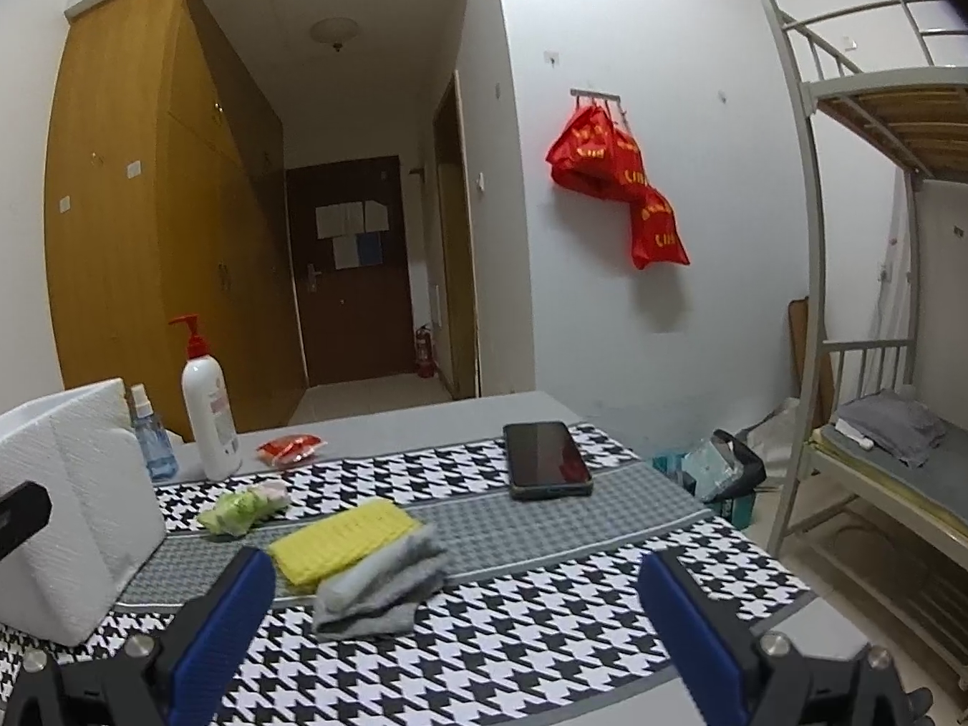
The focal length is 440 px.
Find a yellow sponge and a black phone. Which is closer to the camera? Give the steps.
Yellow sponge: at (344, 536), depth ≈ 32.7 cm
Black phone: at (545, 457), depth ≈ 44.3 cm
Compare the depths: 32.7 < 44.3
Answer: yellow sponge
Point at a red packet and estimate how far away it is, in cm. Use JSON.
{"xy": [291, 448], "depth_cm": 49.2}
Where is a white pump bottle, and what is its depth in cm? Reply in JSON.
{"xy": [208, 411], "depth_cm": 44.8}
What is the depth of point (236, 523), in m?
0.353
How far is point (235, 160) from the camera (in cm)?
195.1
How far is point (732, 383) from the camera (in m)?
1.643
